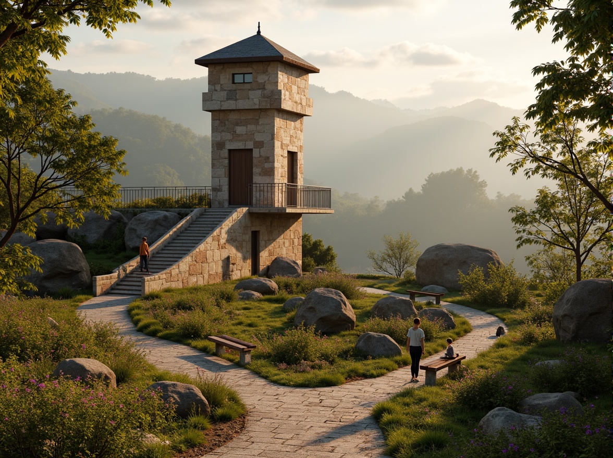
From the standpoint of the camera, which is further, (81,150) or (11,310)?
(81,150)

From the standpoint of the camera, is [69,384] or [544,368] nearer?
[69,384]

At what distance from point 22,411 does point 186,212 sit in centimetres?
2207

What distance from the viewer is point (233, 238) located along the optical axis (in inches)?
1016

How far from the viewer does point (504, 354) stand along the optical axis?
42.4ft

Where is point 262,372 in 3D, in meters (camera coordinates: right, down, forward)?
(-0.90, 2.95, 11.46)

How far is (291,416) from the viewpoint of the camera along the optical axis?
8930mm

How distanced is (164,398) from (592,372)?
7154mm

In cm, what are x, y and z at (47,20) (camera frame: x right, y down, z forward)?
(-499, -402, 1079)

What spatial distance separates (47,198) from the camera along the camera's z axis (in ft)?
54.9

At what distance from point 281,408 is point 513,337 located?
8.13 metres

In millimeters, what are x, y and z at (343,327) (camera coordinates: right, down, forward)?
(998, 2669, 15203)

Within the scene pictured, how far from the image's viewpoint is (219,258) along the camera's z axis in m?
24.8

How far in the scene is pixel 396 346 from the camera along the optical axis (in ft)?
42.8

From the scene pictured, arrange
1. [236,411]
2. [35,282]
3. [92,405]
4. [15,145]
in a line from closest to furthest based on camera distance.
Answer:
1. [92,405]
2. [236,411]
3. [15,145]
4. [35,282]

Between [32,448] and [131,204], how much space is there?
2593cm

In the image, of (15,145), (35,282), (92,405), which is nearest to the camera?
(92,405)

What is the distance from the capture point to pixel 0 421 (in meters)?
6.39

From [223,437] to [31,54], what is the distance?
858 centimetres

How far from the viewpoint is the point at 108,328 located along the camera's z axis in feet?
41.4

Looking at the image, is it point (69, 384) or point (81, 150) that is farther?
point (81, 150)

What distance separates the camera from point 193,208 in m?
29.0

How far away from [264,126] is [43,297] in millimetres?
13203
